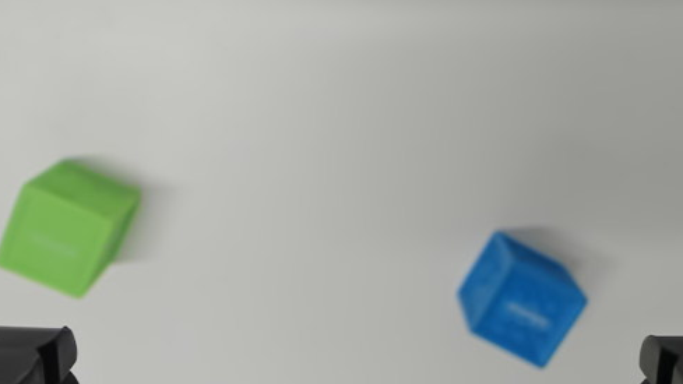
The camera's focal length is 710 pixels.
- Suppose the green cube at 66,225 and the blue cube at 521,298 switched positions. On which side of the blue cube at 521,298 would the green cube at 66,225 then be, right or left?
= right
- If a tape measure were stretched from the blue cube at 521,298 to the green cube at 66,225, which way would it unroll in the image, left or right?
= left
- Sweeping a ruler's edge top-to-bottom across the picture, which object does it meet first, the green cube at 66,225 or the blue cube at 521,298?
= the green cube
